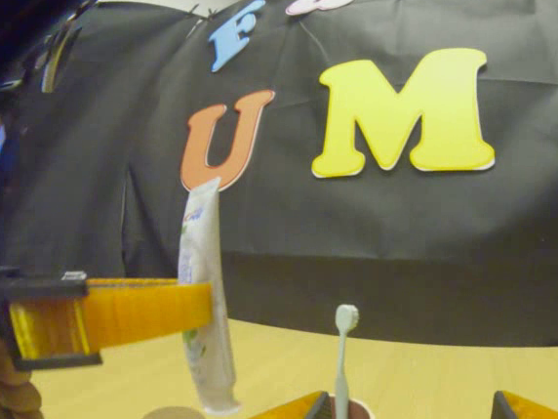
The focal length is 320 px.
Give me the difference in range between the point at (x=261, y=135) and the point at (x=551, y=310), the first being farther.
Options: 396 mm | 197 mm
396 mm
Checking: how far is the point at (x=255, y=379) from my camera right now?
Options: 403 mm | 188 mm
403 mm
Checking: how far is the point at (x=479, y=64) from the point at (x=387, y=178)?
Options: 670 mm | 320 mm | 152 mm
320 mm
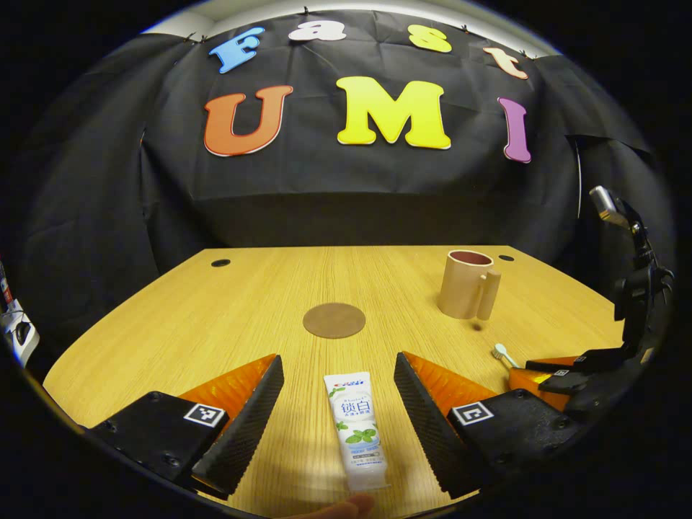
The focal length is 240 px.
Give me the difference in range between the point at (x=442, y=259) and the point at (x=277, y=352), the first being farther.
Options: 1485 mm | 686 mm | 317 mm
317 mm
Checking: how far is the point at (x=439, y=262) from my camera right now?
Options: 176 mm | 306 mm | 531 mm | 923 mm
531 mm
Checking: how far is the point at (x=520, y=201) from the point at (x=259, y=207)?
Options: 471 mm | 118 mm | 941 mm | 236 mm
941 mm
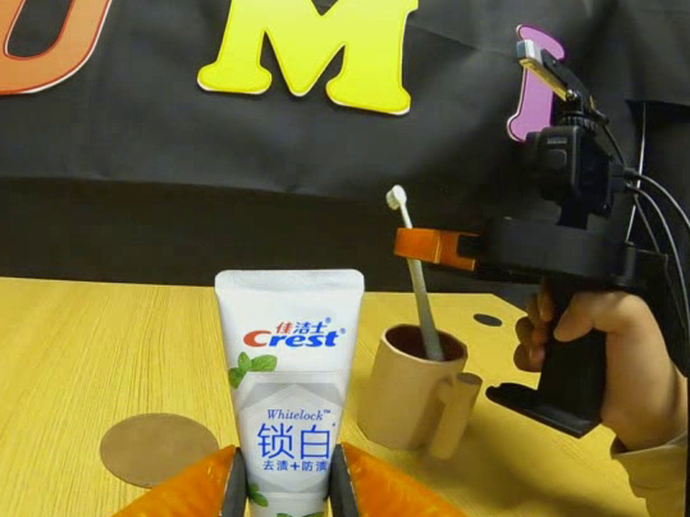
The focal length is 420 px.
Give me the difference in range between the point at (x=96, y=50) and the point at (x=392, y=444), the first being farther.
Options: 236 mm | 129 mm | 71 mm | 430 mm
129 mm
Checking: how far is the point at (x=45, y=256) from my camera right now?
Options: 170 mm | 497 mm | 291 mm
497 mm
Checking: how far is the point at (x=128, y=91) from the point at (x=268, y=21)?
Options: 243 mm | 132 mm | 447 mm
243 mm
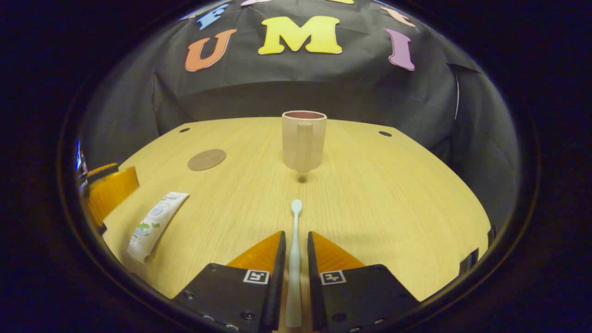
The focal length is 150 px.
Checking: how far is the point at (x=281, y=241) from my camera right now?
Options: 204 mm | 118 mm
118 mm
Checking: how far is the point at (x=281, y=241) from the point at (x=326, y=174)?
Options: 171 mm | 324 mm
171 mm
